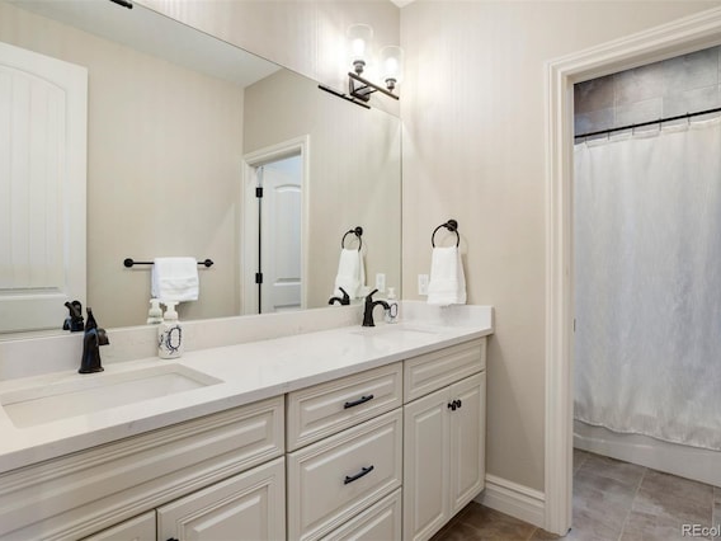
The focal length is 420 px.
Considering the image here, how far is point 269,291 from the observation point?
1.77 metres

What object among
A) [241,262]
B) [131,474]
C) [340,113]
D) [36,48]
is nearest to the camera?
[131,474]

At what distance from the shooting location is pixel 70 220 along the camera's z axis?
1216 millimetres

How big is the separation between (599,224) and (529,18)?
1.28 meters

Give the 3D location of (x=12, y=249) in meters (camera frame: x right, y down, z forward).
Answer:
(-0.94, -0.06, 1.12)

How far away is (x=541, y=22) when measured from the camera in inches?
74.0

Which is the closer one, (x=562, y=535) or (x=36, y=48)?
(x=36, y=48)

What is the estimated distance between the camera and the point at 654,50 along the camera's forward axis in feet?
5.28

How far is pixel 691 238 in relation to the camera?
228cm

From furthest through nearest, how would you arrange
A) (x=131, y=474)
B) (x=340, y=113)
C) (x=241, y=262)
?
(x=340, y=113) > (x=241, y=262) > (x=131, y=474)

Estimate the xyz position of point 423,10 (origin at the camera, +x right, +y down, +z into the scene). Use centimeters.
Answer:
(34, -143, 230)

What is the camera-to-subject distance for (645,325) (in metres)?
2.42

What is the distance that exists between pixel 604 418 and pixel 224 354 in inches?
91.6

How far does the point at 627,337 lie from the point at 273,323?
81.9 inches

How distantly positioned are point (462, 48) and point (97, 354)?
209cm

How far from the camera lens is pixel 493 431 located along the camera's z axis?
6.61 feet

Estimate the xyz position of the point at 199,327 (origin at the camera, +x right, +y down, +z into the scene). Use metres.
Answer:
(-0.58, 0.20, 1.50)

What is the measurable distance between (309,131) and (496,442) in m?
1.72

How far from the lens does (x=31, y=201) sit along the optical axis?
1.15 meters

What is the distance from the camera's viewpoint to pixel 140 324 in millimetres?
1359

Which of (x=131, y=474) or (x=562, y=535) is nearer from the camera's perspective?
(x=131, y=474)

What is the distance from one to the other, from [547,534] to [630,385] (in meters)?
1.11

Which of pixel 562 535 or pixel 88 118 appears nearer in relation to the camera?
pixel 88 118
